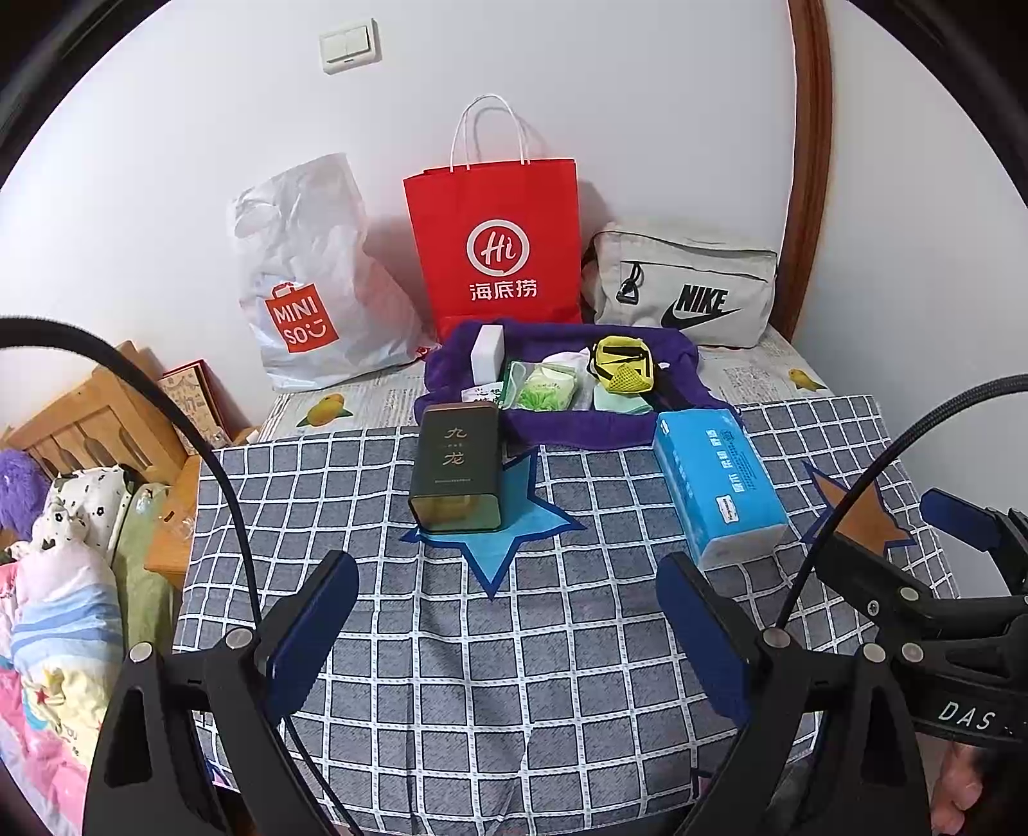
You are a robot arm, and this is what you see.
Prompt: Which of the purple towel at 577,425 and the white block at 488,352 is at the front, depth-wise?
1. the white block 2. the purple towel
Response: 2

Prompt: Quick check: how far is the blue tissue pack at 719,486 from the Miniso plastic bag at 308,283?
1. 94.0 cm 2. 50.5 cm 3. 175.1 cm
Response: 2

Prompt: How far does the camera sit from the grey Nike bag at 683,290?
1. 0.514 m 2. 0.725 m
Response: 1

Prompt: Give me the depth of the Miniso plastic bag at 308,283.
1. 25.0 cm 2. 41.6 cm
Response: 2

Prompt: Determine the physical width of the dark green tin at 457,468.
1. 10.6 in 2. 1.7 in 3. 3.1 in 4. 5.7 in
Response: 3

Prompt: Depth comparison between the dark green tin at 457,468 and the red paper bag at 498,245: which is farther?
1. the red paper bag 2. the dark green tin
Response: 1

